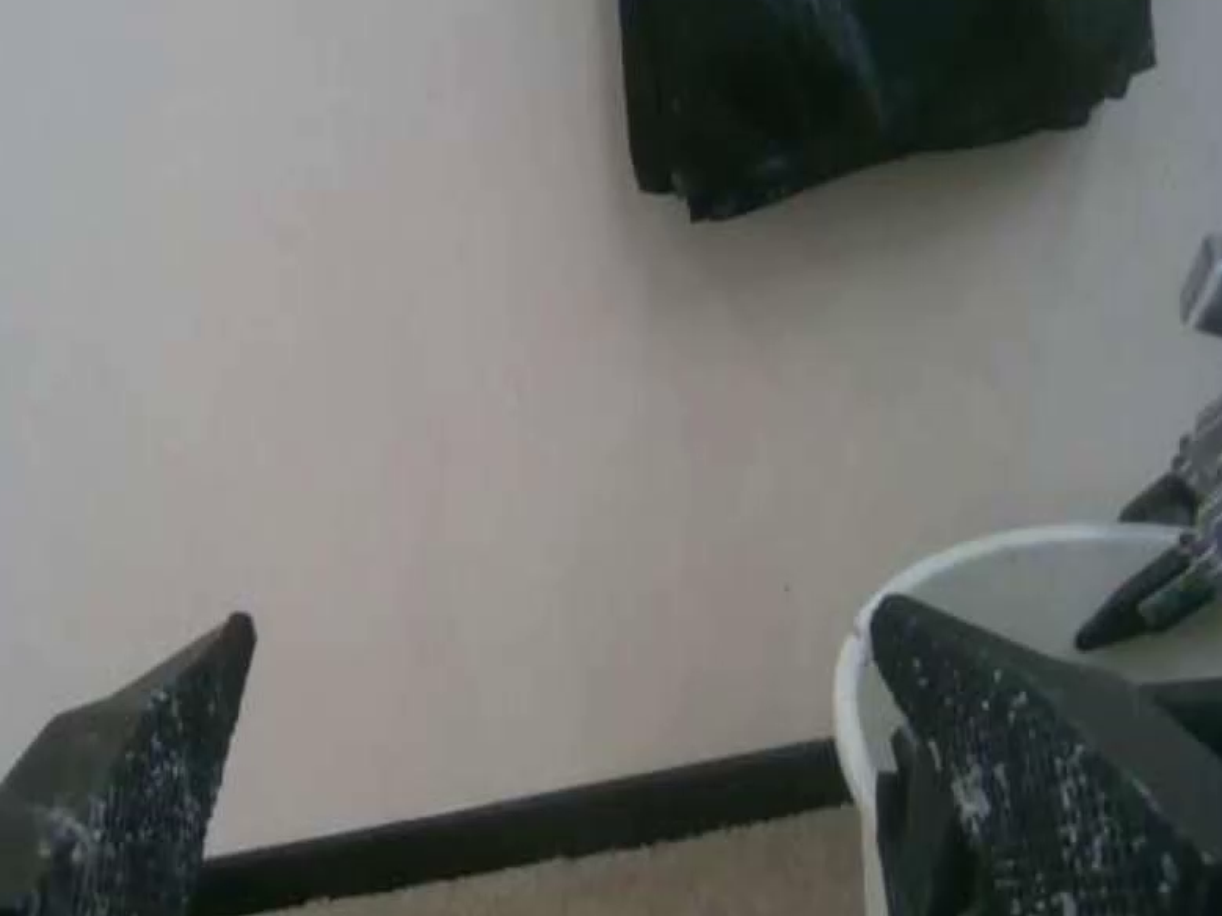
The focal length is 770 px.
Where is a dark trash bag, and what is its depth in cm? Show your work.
Position in the image: (766, 93)
Opposite edges: (628, 103), (1098, 103)
Size in pixels = 1098 - 628 = 470 px
Real size: about 27.7 cm
Distance from the camera = focal length * real size / size in pixels = 770 * 27.7 / 470 = 45.4 cm
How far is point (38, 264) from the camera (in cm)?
50.3
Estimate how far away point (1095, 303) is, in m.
0.527
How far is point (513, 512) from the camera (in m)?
0.582
